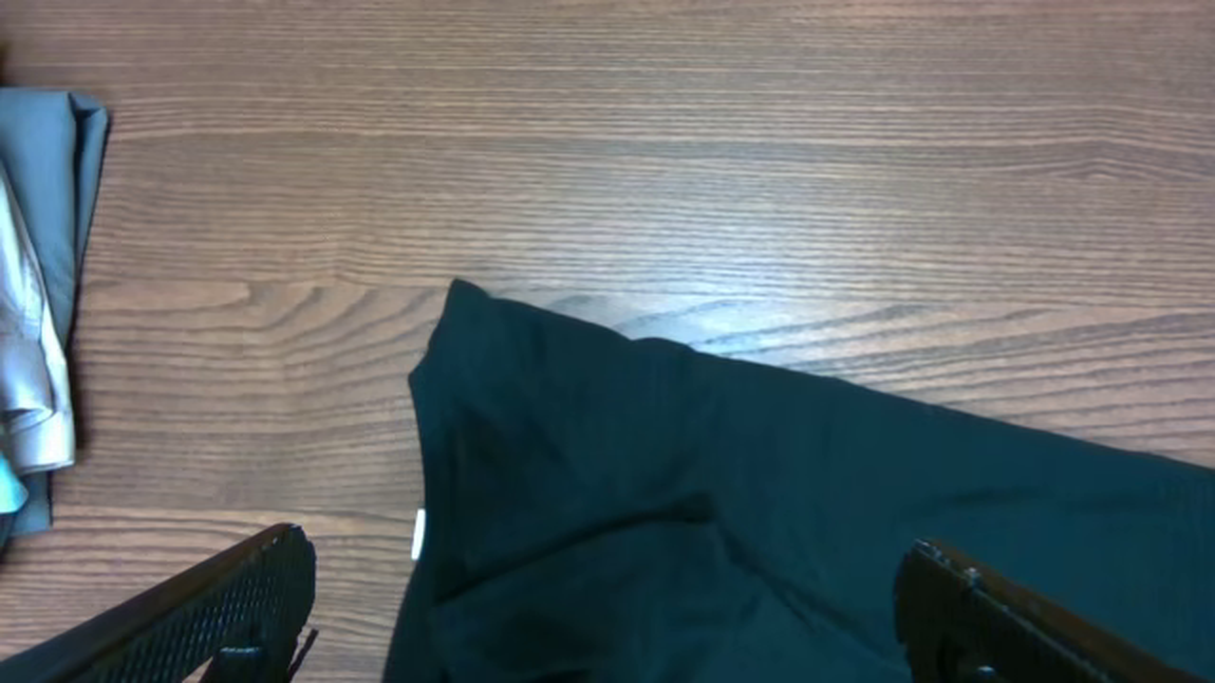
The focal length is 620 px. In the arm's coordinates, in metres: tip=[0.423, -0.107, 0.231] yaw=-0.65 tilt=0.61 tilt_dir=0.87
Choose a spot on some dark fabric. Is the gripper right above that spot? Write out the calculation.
Dark fabric: pixel (686, 496)
Going straight down, the gripper lands at: (590, 475)
Offset right in the picture: about 0.050 m
Offset up in the picture: about -0.011 m
Picture right, in the arm's axes = (cos(yaw), sin(yaw)) = (cos(-0.65), sin(-0.65)) = (0.796, -0.605)
Picture up, in the arm's axes = (-sin(yaw), cos(yaw)) = (0.605, 0.796)
Move = offset right * picture right + offset up * picture up = 0.050 * (0.796, -0.605) + (-0.011) * (0.605, 0.796) = (0.033, -0.039) m
New position = tip + move = (0.423, -0.107) + (0.033, -0.039) = (0.456, -0.146) m
Length of the move = sqrt(0.033^2 + (-0.039)^2) = 0.051 m
Lined up (within 0.02 m)? 0.051 >= 0.02, so no
